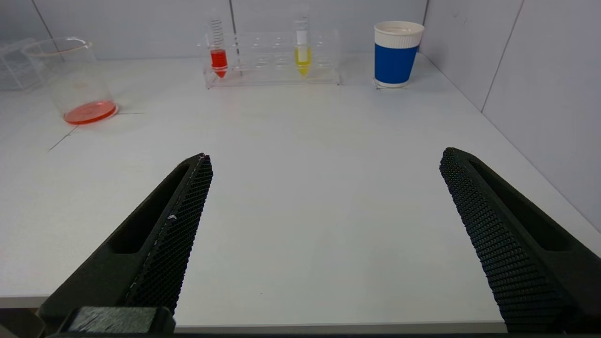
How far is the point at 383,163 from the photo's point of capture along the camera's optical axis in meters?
0.359

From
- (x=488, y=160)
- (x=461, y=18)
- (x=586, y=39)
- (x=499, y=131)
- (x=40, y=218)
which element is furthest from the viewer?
(x=461, y=18)

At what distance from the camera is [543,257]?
0.073m

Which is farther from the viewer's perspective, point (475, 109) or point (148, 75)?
point (148, 75)

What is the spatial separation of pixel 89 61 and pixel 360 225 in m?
0.435

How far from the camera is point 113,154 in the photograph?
1.274ft

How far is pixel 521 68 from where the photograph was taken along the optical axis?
1.185 ft

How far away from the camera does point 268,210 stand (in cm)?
30.4

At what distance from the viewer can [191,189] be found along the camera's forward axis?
0.343 ft

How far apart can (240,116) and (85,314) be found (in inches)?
16.34

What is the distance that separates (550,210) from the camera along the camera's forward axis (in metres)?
0.294

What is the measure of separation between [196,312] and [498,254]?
20.7cm

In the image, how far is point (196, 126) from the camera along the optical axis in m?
0.436

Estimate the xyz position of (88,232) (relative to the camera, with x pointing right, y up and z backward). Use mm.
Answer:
(-203, -56, -287)

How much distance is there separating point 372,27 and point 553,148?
1.458ft

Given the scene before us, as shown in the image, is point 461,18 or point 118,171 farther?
point 461,18

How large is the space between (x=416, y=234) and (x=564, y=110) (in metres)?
0.201

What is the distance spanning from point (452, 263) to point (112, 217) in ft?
1.039

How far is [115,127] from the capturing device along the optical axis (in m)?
0.440

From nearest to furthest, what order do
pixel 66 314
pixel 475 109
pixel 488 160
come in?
1. pixel 66 314
2. pixel 488 160
3. pixel 475 109

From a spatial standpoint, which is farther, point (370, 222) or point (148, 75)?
point (148, 75)

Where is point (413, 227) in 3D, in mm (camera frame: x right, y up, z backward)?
(102, -50, -280)

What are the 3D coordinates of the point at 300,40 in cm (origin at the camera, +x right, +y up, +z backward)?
(-0.4, 21.7, -49.8)
